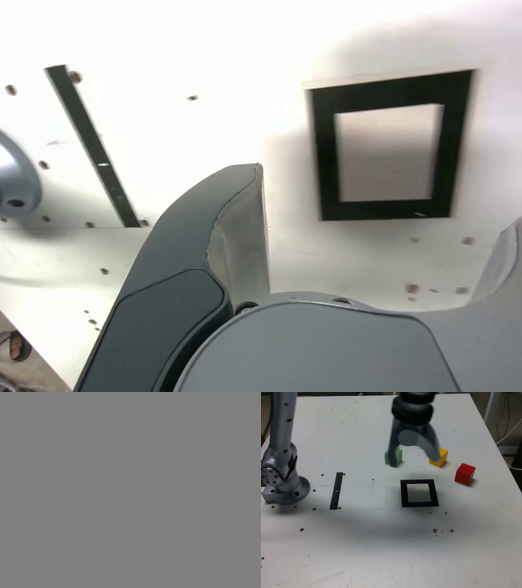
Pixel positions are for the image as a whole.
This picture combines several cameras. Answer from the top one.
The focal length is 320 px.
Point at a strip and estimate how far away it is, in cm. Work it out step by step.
Position in the image: (90, 138)
Edges: (55, 65), (131, 227)
Size in pixels = √((131 - 55)² + (227 - 65)²) = 179 px
Real size ≈ 14.8 cm
Depth = focal length · real size / size in pixels = 320 · 14.8 / 179 = 26.5 cm
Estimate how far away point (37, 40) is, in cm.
22.5
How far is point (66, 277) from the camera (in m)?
0.379
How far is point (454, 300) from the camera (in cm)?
28.0
